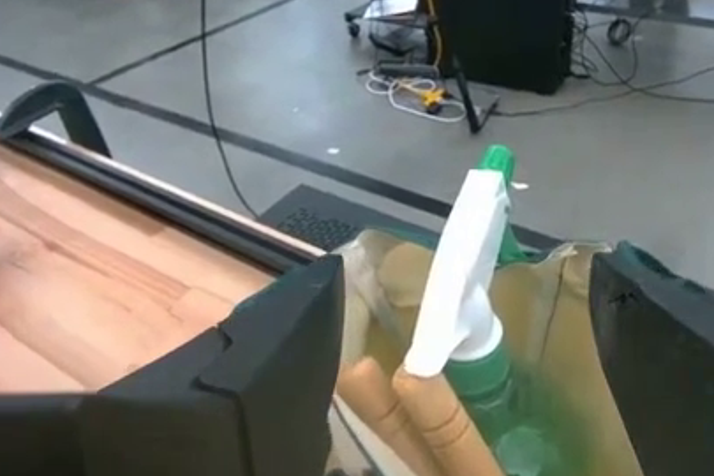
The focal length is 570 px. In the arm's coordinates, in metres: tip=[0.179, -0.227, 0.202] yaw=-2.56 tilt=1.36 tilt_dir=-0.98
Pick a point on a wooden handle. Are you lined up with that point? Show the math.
Wooden handle: pixel (434, 408)
Going straight down, the gripper lands: below the image
Gap right in the image ≈ -0.010 m
Gap up in the image ≈ 0.029 m
Image right, in the arm's axes = (cos(yaw), sin(yaw)) = (cos(-2.56), sin(-2.56)) = (-0.836, -0.549)
Image up, in the arm's axes = (-sin(yaw), cos(yaw)) = (0.549, -0.836)
Move = gap right · image right + gap up · image up = -0.010 · (-0.836, -0.549) + 0.029 · (0.549, -0.836) = (0.024, -0.019) m
Target = tip + move = (0.179, -0.227) + (0.024, -0.019) = (0.203, -0.246) m
Distance to move = √(0.024² + (-0.019)²) = 0.031 m
Lined up (within 0.02 m)? 0.031 ≥ 0.02, so no
